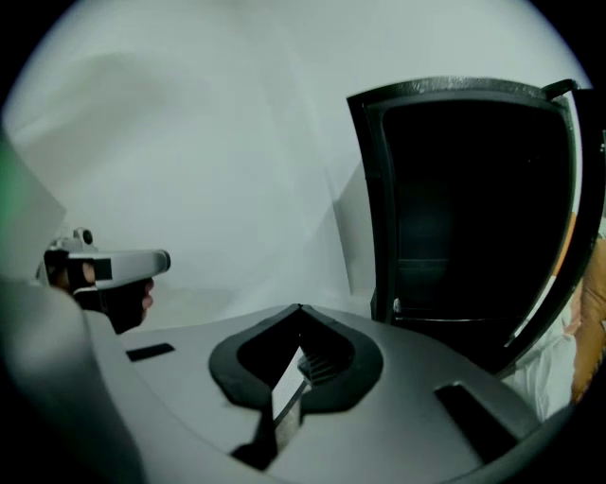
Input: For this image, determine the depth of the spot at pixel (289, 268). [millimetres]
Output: 546 millimetres
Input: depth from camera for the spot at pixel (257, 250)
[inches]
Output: 17.0 inches
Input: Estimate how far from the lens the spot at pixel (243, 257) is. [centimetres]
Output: 39.6 centimetres
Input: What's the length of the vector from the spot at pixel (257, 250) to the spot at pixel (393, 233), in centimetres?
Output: 37.0 centimetres
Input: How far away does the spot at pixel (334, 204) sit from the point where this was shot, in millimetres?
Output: 541 millimetres
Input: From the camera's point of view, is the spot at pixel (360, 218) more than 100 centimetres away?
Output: no
